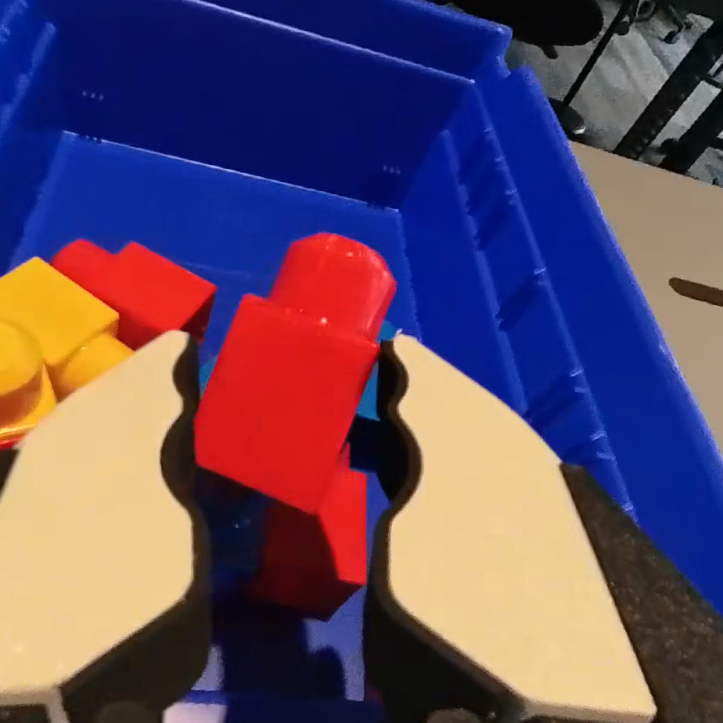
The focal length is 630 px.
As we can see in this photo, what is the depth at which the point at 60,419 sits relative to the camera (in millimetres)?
91

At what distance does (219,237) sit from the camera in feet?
0.99

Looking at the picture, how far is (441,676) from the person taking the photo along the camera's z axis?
0.07 m

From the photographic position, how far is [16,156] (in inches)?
9.33

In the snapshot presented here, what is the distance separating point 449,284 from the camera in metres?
0.29

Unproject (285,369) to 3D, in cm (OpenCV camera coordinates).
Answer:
(-1.6, 0.2, 12.6)

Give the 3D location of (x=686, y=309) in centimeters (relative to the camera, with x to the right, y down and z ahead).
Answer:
(21.9, -3.4, 46.6)

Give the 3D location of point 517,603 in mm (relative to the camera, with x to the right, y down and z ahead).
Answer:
(17, 27, 71)

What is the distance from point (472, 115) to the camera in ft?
1.02

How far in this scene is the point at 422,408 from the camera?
0.10m

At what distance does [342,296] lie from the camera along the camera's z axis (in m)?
0.13

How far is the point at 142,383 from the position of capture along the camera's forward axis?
3.99 inches
